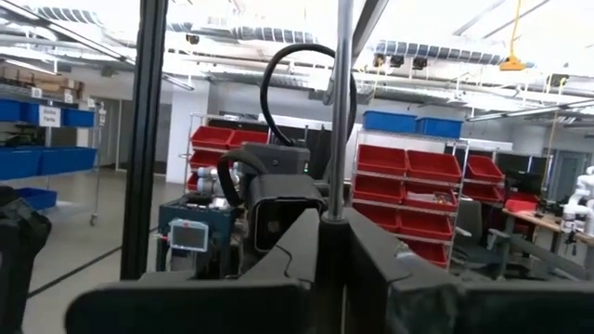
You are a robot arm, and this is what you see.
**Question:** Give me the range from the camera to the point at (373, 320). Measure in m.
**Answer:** 0.07 m, roughly.

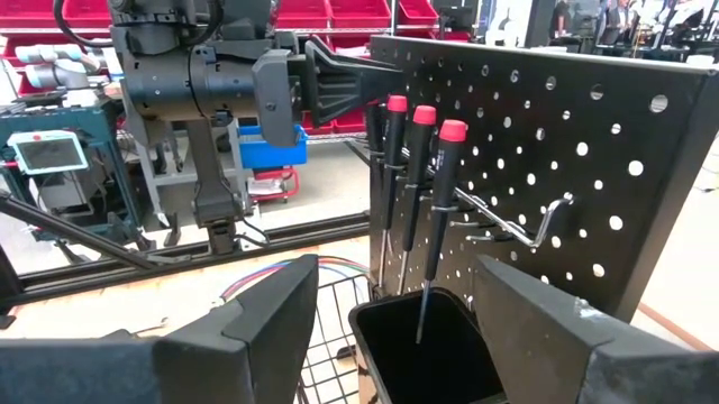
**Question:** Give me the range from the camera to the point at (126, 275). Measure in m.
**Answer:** 0.68 m, roughly.

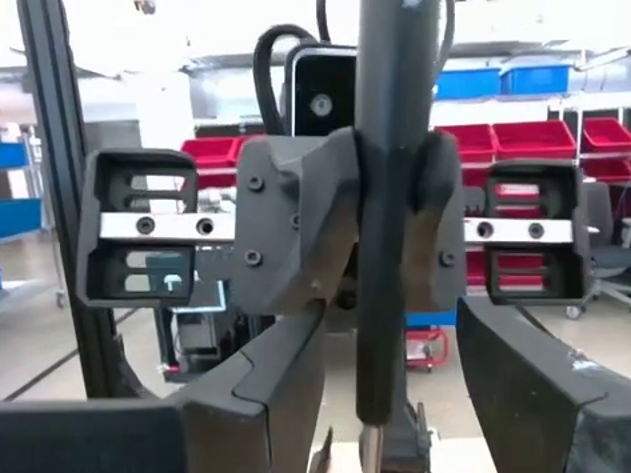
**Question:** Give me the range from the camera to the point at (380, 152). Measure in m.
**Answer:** 0.08 m, roughly.

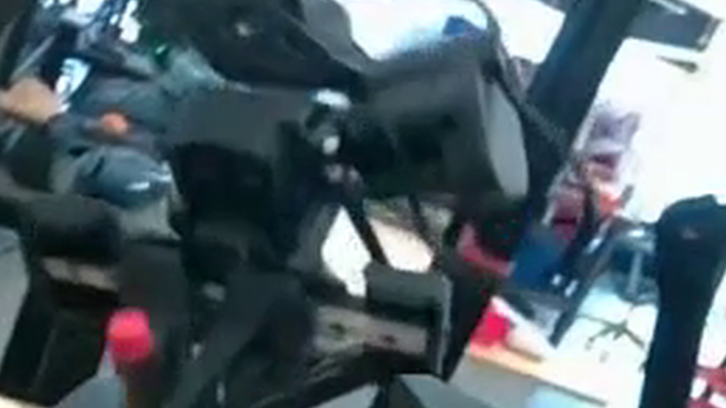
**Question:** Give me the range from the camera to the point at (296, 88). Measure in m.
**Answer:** 0.43 m, roughly.

